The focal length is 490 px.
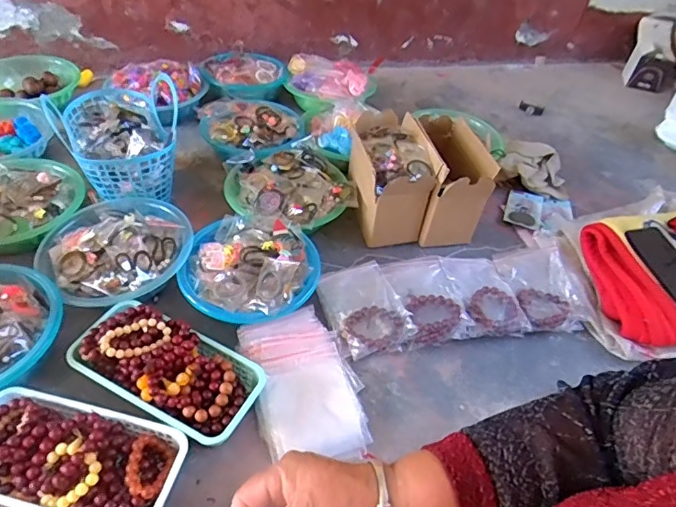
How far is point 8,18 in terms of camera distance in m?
1.23

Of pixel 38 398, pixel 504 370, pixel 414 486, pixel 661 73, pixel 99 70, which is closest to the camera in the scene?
pixel 414 486

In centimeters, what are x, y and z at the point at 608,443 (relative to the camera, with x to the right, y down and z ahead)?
(19.1, 13.4, 34.5)

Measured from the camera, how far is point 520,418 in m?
0.37

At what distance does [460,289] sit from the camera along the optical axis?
86.5cm

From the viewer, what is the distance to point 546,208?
1.08m

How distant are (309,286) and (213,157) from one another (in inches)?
18.75

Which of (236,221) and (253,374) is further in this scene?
(236,221)

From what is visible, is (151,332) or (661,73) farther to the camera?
(661,73)

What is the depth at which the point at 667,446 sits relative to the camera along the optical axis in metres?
0.28

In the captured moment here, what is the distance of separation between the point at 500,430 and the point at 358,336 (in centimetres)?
41.4

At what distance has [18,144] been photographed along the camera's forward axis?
104.4cm

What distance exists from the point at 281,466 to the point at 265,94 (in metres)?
1.06

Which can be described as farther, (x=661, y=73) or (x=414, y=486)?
(x=661, y=73)

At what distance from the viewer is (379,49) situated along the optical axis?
155.0cm

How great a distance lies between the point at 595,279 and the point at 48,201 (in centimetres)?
100.7

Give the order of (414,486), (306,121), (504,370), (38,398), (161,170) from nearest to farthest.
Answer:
(414,486)
(38,398)
(504,370)
(161,170)
(306,121)

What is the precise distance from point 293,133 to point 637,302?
73.7cm

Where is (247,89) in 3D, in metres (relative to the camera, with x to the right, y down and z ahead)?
(-0.226, -0.410, 1.225)

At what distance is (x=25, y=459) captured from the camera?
1.898 ft

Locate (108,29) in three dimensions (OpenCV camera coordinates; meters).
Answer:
(-0.612, -0.597, 1.302)

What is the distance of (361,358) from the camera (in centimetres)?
76.7

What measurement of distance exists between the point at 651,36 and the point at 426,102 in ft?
2.98
